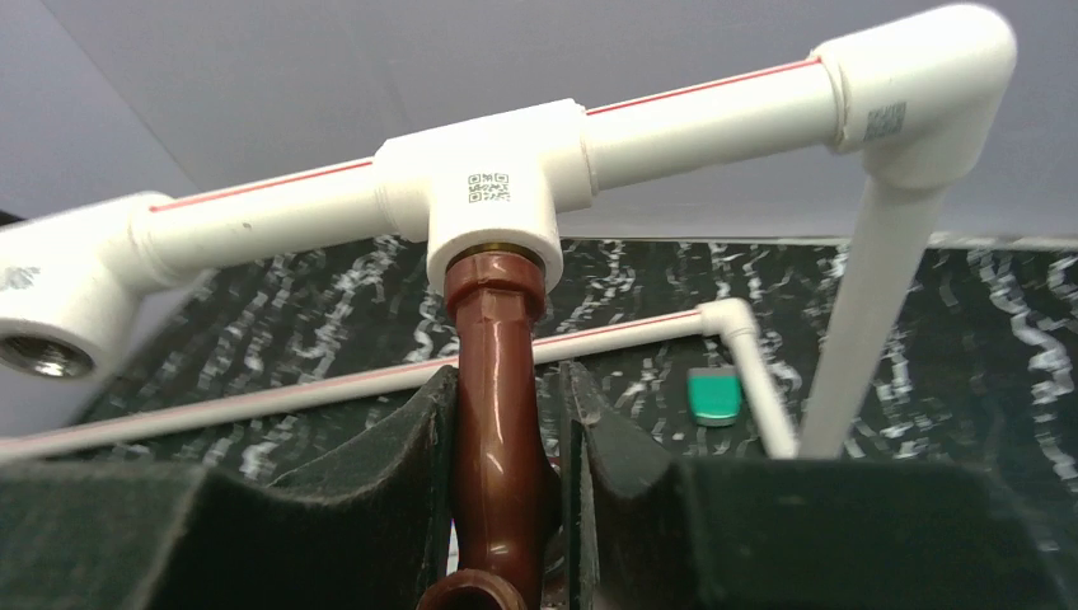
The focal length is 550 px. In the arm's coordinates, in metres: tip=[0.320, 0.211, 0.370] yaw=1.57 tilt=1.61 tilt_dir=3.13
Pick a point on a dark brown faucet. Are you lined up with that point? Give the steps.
Dark brown faucet: pixel (496, 331)
Spot straight below the gripper: (510, 375)
Error right in the picture ≈ 0.002 m
Error up in the picture ≈ 0.000 m
Picture right, in the arm's axes = (cos(yaw), sin(yaw)) = (cos(1.57), sin(1.57)) = (0.001, 1.000)
Picture up, in the arm's axes = (-sin(yaw), cos(yaw)) = (-1.000, 0.001)
Move = error right × picture right + error up × picture up = 0.002 × (0.001, 1.000) + 0.000 × (-1.000, 0.001) = (0.000, 0.002) m
New position = tip + move = (0.320, 0.211) + (0.000, 0.002) = (0.320, 0.213) m
Distance to move = √(0.000² + 0.002²) = 0.002 m
Lined up (within 0.02 m)? 0.002 < 0.02, so yes
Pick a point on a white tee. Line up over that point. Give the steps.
White tee: pixel (490, 191)
Spot straight below the gripper: (510, 375)
Error right in the picture ≈ 0.003 m
Error up in the picture ≈ 0.037 m
Picture right, in the arm's axes = (cos(yaw), sin(yaw)) = (cos(1.57), sin(1.57)) = (0.001, 1.000)
Picture up, in the arm's axes = (-sin(yaw), cos(yaw)) = (-1.000, 0.001)
Move = error right × picture right + error up × picture up = 0.003 × (0.001, 1.000) + 0.037 × (-1.000, 0.001) = (-0.037, 0.003) m
New position = tip + move = (0.320, 0.211) + (-0.037, 0.003) = (0.283, 0.214) m
Distance to move = √((-0.037)² + 0.003²) = 0.037 m
Lined up before the move (within 0.02 m)? 0.037 ≥ 0.02, so no
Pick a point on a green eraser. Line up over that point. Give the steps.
Green eraser: pixel (715, 395)
Spot straight below the gripper: (510, 375)
Error right in the picture ≈ 0.096 m
Error up in the picture ≈ 0.190 m, after correcting for the viewing angle (in raw pixels, the point is below the landing spot)
Picture right, in the arm's axes = (cos(yaw), sin(yaw)) = (cos(1.57), sin(1.57)) = (0.001, 1.000)
Picture up, in the arm's axes = (-sin(yaw), cos(yaw)) = (-1.000, 0.001)
Move = error right × picture right + error up × picture up = 0.096 × (0.001, 1.000) + 0.190 × (-1.000, 0.001) = (-0.190, 0.096) m
New position = tip + move = (0.320, 0.211) + (-0.190, 0.096) = (0.130, 0.307) m
Distance to move = √((-0.190)² + 0.096²) = 0.213 m
Lined up before the move (within 0.02 m)? 0.213 ≥ 0.02, so no
